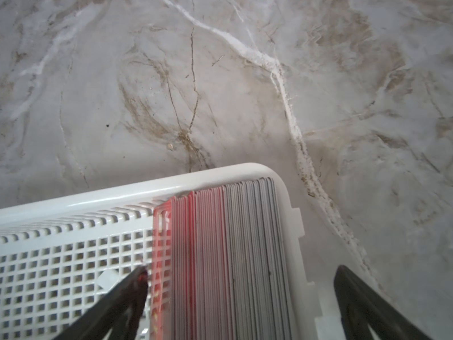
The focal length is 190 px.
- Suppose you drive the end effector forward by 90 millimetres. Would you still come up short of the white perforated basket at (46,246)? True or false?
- false
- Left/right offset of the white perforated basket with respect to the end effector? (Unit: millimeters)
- left 157 millimetres
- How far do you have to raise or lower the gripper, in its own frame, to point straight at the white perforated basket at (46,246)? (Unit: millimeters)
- down 31 millimetres
